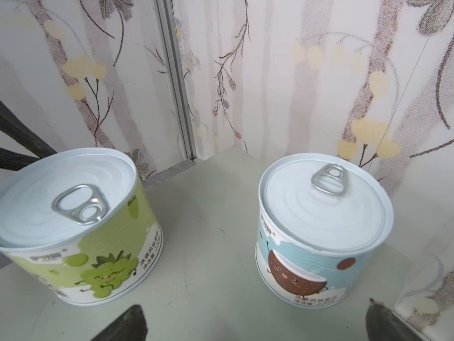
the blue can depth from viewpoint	12 centimeters.
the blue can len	10 centimeters.
